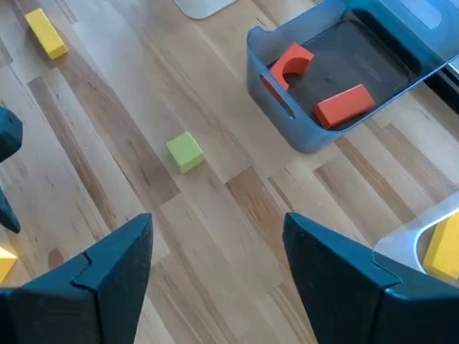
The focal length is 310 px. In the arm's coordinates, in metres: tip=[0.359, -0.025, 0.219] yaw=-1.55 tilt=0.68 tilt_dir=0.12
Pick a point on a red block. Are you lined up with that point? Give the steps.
Red block: pixel (346, 105)
Spot straight below the gripper: (219, 257)
Gap right in the picture: about 0.146 m
Gap up in the picture: about 0.163 m
Picture right, in the arm's axes = (cos(yaw), sin(yaw)) = (cos(-1.55), sin(-1.55)) = (0.021, -1.000)
Picture up, in the arm's axes = (-sin(yaw), cos(yaw)) = (1.000, 0.021)
Move = gap right * picture right + gap up * picture up = 0.146 * (0.021, -1.000) + 0.163 * (1.000, 0.021) = (0.166, -0.143) m
Goal = tip + move = (0.359, -0.025) + (0.166, -0.143) = (0.525, -0.168) m
Distance to move = sqrt(0.166^2 + (-0.143)^2) = 0.219 m
Lined up (within 0.02 m)? 0.219 >= 0.02, so no
